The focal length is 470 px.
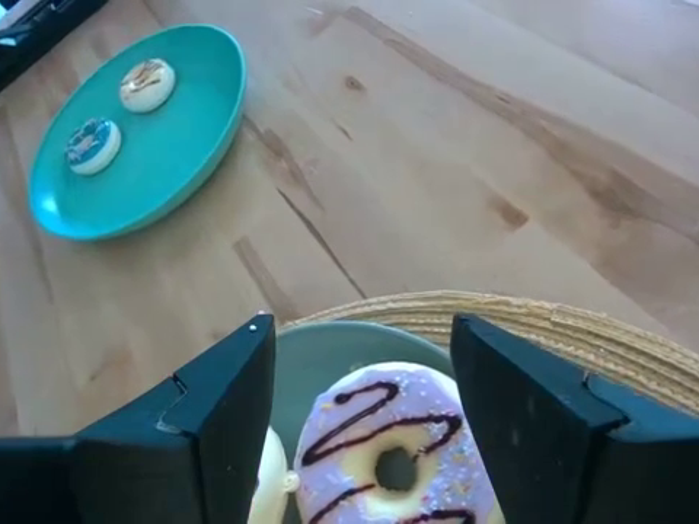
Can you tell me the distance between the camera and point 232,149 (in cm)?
33.2

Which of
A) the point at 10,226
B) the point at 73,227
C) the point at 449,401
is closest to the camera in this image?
the point at 449,401

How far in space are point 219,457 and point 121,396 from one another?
24.0 centimetres

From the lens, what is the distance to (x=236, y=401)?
73mm

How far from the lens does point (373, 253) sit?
0.255m

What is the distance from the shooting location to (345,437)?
0.607ft

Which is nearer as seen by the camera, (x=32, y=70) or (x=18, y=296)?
(x=18, y=296)

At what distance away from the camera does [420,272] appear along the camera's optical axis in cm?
24.2

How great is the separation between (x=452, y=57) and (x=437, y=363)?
198 mm

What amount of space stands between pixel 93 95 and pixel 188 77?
0.301 feet

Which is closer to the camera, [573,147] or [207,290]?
[573,147]

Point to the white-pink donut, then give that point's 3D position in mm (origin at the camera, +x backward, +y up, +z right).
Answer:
[396,446], at (-186, -72, 18)

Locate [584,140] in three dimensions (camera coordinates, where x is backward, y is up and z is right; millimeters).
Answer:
(-244, 61, 118)

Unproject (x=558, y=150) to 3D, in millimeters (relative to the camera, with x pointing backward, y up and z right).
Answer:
(-246, 57, 106)

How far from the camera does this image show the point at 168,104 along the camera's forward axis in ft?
1.233

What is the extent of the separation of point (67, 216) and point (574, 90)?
1.152 feet

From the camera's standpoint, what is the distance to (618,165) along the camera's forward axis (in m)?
0.232

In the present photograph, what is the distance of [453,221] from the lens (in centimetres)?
24.8
